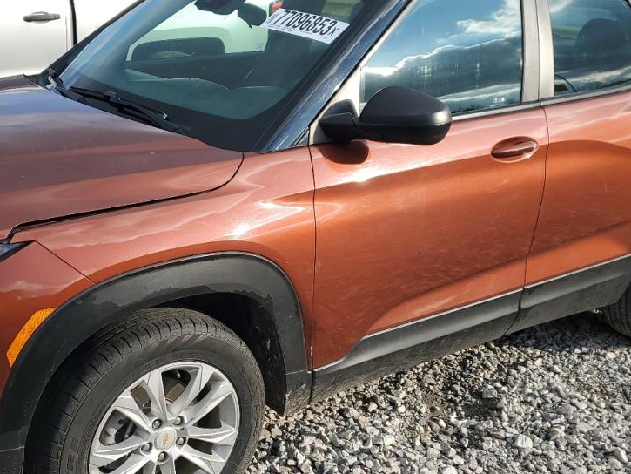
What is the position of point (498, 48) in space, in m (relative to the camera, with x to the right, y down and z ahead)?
(0.70, -0.72, 3.46)

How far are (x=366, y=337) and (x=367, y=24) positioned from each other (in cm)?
109

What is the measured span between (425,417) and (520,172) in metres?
1.09

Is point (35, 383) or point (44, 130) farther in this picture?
point (44, 130)

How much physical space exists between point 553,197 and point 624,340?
135 centimetres

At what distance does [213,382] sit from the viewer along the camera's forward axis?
277cm

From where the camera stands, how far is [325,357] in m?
3.06

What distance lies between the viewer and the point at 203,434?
279 centimetres

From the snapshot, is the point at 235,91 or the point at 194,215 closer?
the point at 194,215

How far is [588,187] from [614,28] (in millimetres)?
757

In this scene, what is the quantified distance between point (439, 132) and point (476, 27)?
774 millimetres

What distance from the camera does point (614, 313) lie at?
4.34 meters

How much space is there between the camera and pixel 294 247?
2800 mm

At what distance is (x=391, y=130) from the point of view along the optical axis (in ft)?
9.16

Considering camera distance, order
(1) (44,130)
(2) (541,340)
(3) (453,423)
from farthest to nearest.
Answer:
(2) (541,340), (3) (453,423), (1) (44,130)

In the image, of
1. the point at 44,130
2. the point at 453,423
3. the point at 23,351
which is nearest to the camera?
the point at 23,351

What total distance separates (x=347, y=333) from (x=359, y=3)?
117cm

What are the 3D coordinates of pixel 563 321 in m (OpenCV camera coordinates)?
(1.31, 0.45, 4.73)

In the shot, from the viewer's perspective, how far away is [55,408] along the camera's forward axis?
2.45m

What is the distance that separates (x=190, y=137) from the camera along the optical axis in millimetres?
2898

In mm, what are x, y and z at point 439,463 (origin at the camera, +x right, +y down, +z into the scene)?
(479, 878, 3403)

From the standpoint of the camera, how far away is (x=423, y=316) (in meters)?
3.33
